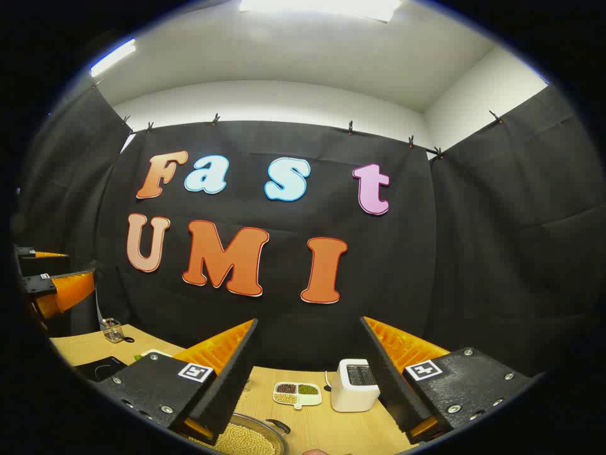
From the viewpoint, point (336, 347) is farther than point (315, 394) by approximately 20 cm.
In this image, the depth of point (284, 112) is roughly 107 cm.
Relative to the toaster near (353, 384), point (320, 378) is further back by 23 cm.
